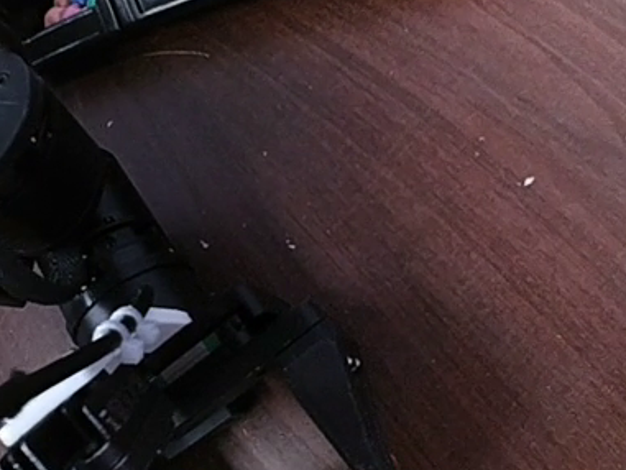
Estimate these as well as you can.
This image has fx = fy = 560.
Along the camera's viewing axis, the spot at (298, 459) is 8.9 in out.
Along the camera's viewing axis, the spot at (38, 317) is 12.0 in out.
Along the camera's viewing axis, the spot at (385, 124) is 10.6 in out.
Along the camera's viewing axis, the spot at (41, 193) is 6.6 in out.
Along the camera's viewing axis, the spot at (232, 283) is 10.5 in out.
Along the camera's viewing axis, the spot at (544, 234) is 8.8 in out.
